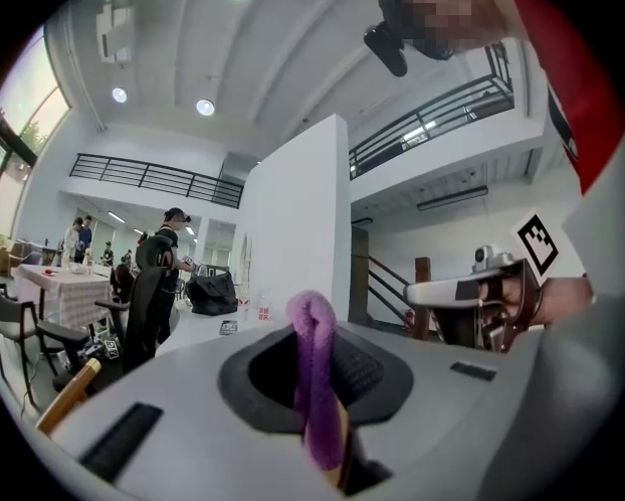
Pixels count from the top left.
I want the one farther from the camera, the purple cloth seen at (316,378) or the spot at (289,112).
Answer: the spot at (289,112)
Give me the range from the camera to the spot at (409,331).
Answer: 2.3m
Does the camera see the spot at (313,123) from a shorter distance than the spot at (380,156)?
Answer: no
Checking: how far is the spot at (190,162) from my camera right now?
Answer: 2.9m
